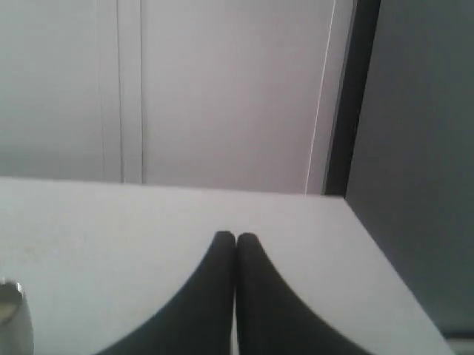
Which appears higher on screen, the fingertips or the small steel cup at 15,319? In the picture, the fingertips appear higher than the small steel cup at 15,319.
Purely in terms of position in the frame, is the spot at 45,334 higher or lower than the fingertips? In the frame, the spot at 45,334 appears lower than the fingertips.
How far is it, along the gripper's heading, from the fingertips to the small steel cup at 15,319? Around 0.159 meters forward.
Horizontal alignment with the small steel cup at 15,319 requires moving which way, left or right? My answer: left.
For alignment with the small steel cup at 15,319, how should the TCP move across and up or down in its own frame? Go 0.196 meters left and 0.172 meters down.
